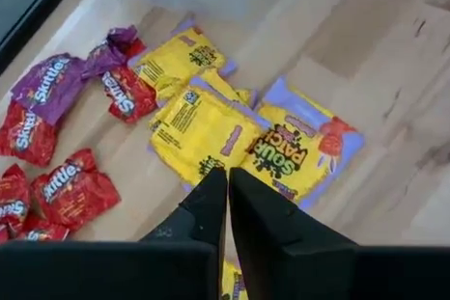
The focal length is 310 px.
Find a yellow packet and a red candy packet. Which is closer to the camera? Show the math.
Yellow packet: at (208, 130), depth ~ 25.2 cm
Red candy packet: at (74, 190), depth ~ 29.7 cm
Depths: 25.2 < 29.7
Closer to the camera: yellow packet
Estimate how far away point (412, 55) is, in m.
0.237
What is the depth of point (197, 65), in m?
0.283
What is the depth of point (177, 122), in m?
0.265
